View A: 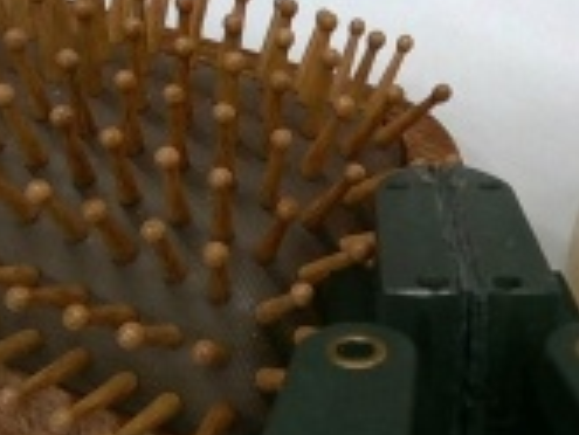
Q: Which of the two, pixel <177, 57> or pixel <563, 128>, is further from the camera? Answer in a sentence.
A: Seen from the camera, of pixel <177, 57> and pixel <563, 128> the further one is pixel <563, 128>.
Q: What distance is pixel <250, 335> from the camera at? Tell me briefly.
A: Pixel <250, 335> has a depth from the camera of 9.6 cm.
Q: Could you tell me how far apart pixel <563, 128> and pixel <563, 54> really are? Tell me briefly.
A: The 3D distance between pixel <563, 128> and pixel <563, 54> comes to 2.5 cm.
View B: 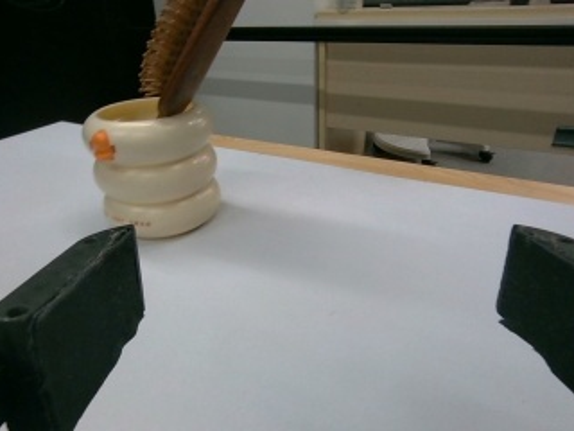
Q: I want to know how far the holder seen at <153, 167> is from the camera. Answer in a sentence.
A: The camera is separated from the holder seen at <153, 167> by 29.5 cm.
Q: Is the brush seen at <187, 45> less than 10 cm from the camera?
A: Nope.
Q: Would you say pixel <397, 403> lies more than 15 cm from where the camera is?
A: Yep.
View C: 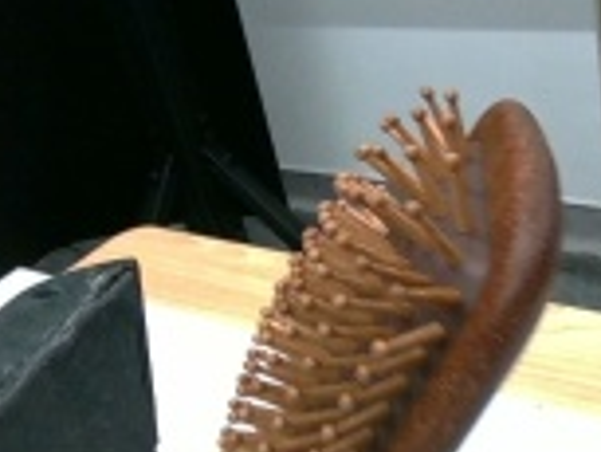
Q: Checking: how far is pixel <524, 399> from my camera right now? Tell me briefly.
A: The depth of pixel <524, 399> is 38.9 cm.
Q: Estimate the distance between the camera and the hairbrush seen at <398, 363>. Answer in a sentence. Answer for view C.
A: In camera coordinates, the hairbrush seen at <398, 363> has a depth of 14.9 cm.
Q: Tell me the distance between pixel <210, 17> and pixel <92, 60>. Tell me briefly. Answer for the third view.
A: The distance of pixel <210, 17> from pixel <92, 60> is about 27.0 cm.
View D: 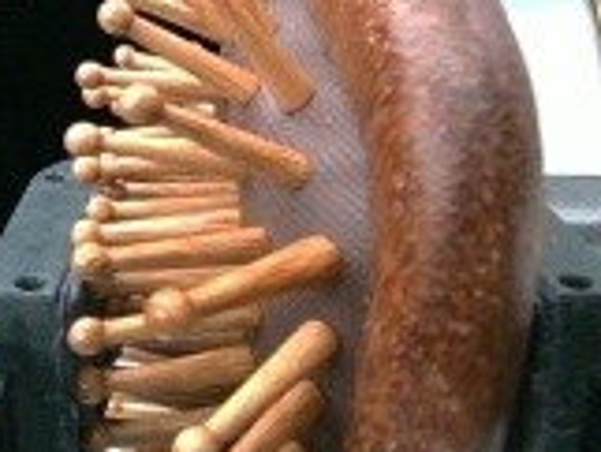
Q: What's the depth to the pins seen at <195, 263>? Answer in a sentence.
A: The pins seen at <195, 263> have a depth from the camera of 9.0 cm.
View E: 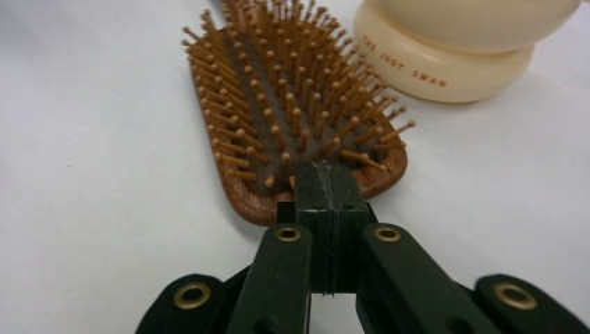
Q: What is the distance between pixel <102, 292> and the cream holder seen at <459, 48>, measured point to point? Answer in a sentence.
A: The 3D distance between pixel <102, 292> and the cream holder seen at <459, 48> comes to 18.3 cm.
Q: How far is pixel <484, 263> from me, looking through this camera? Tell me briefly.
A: The image puts pixel <484, 263> at a depth of 12.4 cm.
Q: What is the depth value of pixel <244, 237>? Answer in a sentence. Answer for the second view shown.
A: By my estimate, pixel <244, 237> is 32.7 cm from the camera.
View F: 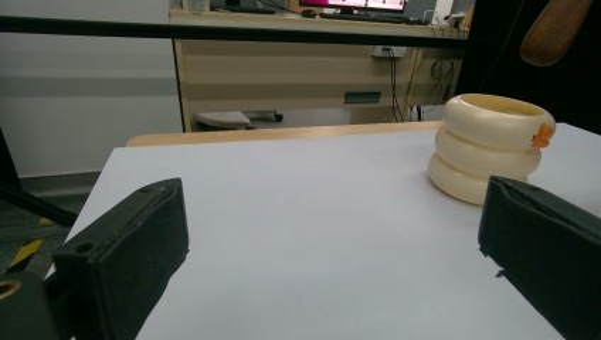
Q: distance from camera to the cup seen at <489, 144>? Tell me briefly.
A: The cup seen at <489, 144> sits 28.9 cm from the camera.
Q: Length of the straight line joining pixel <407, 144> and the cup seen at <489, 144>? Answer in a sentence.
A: The direct distance between pixel <407, 144> and the cup seen at <489, 144> works out to 17.1 cm.
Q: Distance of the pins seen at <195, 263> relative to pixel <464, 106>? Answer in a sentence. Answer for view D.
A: The distance separating pixel <464, 106> and the pins seen at <195, 263> is roughly 3.7 cm.
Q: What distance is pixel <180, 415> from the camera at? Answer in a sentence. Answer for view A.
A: Seen from the camera, pixel <180, 415> lies at a depth of 9.1 cm.
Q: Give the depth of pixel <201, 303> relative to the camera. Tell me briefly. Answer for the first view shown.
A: Along the camera's viewing axis, pixel <201, 303> is 9.9 cm out.
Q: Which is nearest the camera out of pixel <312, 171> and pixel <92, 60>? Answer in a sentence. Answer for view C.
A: From the camera's viewpoint, the closer of pixel <312, 171> and pixel <92, 60> is pixel <92, 60>.
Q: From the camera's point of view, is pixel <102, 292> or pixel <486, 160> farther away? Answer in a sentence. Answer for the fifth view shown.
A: Given pixel <486, 160> and pixel <102, 292>, the farther one from the lens is pixel <486, 160>.
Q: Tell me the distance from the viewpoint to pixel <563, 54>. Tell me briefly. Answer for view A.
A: The image puts pixel <563, 54> at a depth of 17.0 cm.
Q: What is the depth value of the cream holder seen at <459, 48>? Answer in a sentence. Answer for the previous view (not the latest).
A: Seen from the camera, the cream holder seen at <459, 48> lies at a depth of 14.2 cm.
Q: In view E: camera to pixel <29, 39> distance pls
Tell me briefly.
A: The range from the camera to pixel <29, 39> is 18.7 cm.
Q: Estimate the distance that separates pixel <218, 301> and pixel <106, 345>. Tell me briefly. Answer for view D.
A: As the crow flies, pixel <218, 301> to pixel <106, 345> is 1.2 cm.
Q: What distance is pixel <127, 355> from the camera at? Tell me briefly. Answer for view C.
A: The camera depth at pixel <127, 355> is 9.7 cm.
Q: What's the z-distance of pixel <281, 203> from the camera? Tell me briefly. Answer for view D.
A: Pixel <281, 203> lies at roughly 9.3 cm from the camera.
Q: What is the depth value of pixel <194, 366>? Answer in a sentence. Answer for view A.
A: Seen from the camera, pixel <194, 366> lies at a depth of 9.4 cm.
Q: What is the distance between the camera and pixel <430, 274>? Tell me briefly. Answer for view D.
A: The distance between the lens and pixel <430, 274> is 6.7 cm.
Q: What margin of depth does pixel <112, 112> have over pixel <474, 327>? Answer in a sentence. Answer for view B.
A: The front-to-back separation from pixel <474, 327> back to pixel <112, 112> is 9.5 cm.
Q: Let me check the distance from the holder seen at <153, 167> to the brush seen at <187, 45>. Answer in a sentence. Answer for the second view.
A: The segment joining the holder seen at <153, 167> and the brush seen at <187, 45> has a length of 9.2 cm.
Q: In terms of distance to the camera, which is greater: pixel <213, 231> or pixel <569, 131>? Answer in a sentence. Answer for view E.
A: Between pixel <213, 231> and pixel <569, 131>, the more distant from the lens is pixel <569, 131>.
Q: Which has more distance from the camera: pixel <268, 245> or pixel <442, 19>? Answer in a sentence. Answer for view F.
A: Between pixel <442, 19> and pixel <268, 245>, the object deeper in the scene is pixel <442, 19>.
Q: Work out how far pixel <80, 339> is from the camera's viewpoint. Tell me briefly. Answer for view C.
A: Measured from the camera, pixel <80, 339> is 8.7 cm away.
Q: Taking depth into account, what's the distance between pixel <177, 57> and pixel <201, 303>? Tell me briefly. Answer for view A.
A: distance from pixel <177, 57> to pixel <201, 303> is roughly 4.5 cm
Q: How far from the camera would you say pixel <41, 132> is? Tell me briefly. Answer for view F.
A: The range from the camera to pixel <41, 132> is 119.9 cm.
